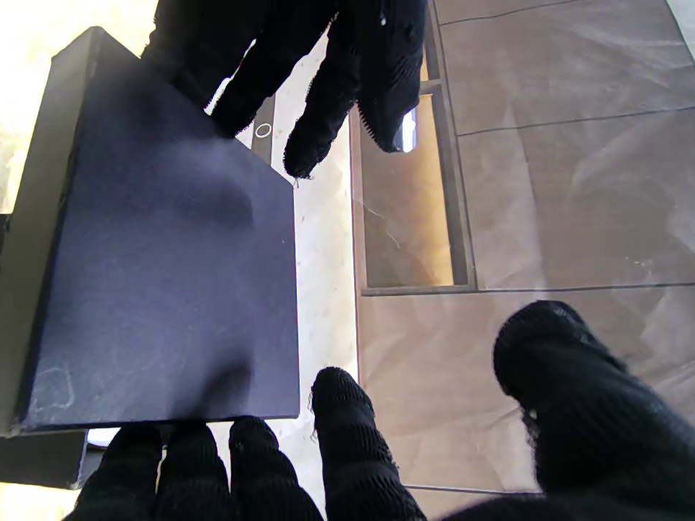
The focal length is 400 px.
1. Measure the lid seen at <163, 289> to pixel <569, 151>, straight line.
60.2 cm
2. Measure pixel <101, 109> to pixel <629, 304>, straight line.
58.0 cm
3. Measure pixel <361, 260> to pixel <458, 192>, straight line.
16.5 cm
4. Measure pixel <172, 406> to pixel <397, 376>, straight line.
43.0 cm
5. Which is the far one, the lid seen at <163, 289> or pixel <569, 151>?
pixel <569, 151>
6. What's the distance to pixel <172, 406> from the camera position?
11.2 cm
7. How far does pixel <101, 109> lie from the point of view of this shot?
11.3 cm
